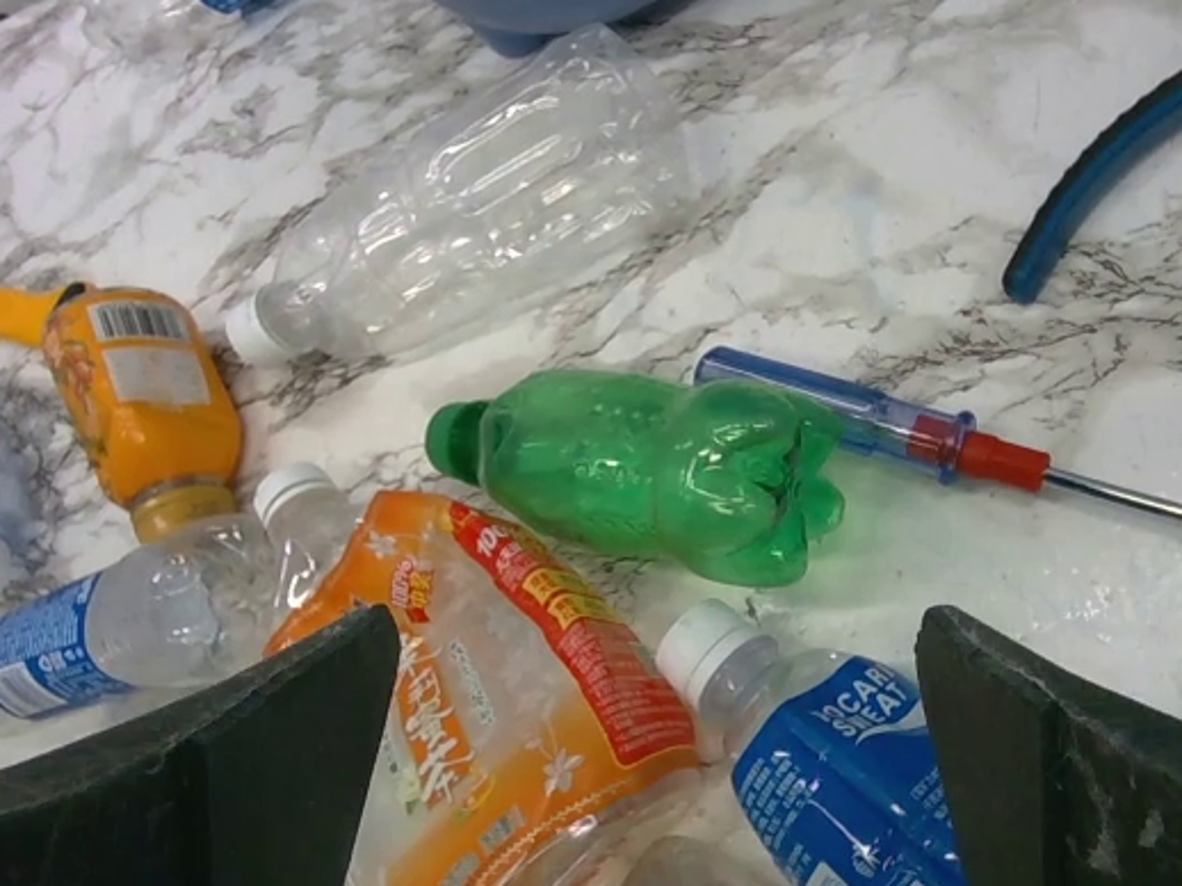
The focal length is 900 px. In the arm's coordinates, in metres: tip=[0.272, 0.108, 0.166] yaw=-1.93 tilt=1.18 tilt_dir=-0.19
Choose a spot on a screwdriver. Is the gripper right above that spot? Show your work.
Screwdriver: pixel (936, 439)
Where the gripper would land: (819, 682)
Gap right in the image ≈ 0.033 m
Gap up in the image ≈ 0.073 m
Image right, in the arm's axes = (cos(yaw), sin(yaw)) = (cos(-1.93), sin(-1.93)) = (-0.352, -0.936)
Image up, in the arm's axes = (-sin(yaw), cos(yaw)) = (0.936, -0.352)
Move = gap right × image right + gap up × image up = 0.033 × (-0.352, -0.936) + 0.073 × (0.936, -0.352) = (0.057, -0.057) m
Goal = tip + move = (0.272, 0.108) + (0.057, -0.057) = (0.329, 0.051) m
Length of the move = √(0.057² + (-0.057)²) = 0.081 m
Lined up (within 0.02 m)? 0.081 ≥ 0.02, so no
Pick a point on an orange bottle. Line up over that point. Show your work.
Orange bottle: pixel (156, 416)
Where the gripper would land: (819, 682)
Gap right in the image ≈ -0.278 m
Gap up in the image ≈ 0.122 m
Image right, in the arm's axes = (cos(yaw), sin(yaw)) = (cos(-1.93), sin(-1.93)) = (-0.352, -0.936)
Image up, in the arm's axes = (-sin(yaw), cos(yaw)) = (0.936, -0.352)
Move = gap right × image right + gap up × image up = -0.278 × (-0.352, -0.936) + 0.122 × (0.936, -0.352) = (0.212, 0.217) m
Goal = tip + move = (0.272, 0.108) + (0.212, 0.217) = (0.484, 0.325) m
Length of the move = √(0.212² + 0.217²) = 0.303 m
Lined up to begin with (within 0.02 m)? 0.303 ≥ 0.02, so no
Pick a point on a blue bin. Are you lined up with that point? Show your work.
Blue bin: pixel (521, 3)
Where the gripper would land: (819, 682)
Gap right in the image ≈ -0.105 m
Gap up in the image ≈ 0.268 m
Image right, in the arm's axes = (cos(yaw), sin(yaw)) = (cos(-1.93), sin(-1.93)) = (-0.352, -0.936)
Image up, in the arm's axes = (-sin(yaw), cos(yaw)) = (0.936, -0.352)
Move = gap right × image right + gap up × image up = -0.105 × (-0.352, -0.936) + 0.268 × (0.936, -0.352) = (0.288, 0.004) m
Goal = tip + move = (0.272, 0.108) + (0.288, 0.004) = (0.560, 0.112) m
Length of the move = √(0.288² + 0.004²) = 0.288 m
Lined up (within 0.02 m)? 0.288 ≥ 0.02, so no
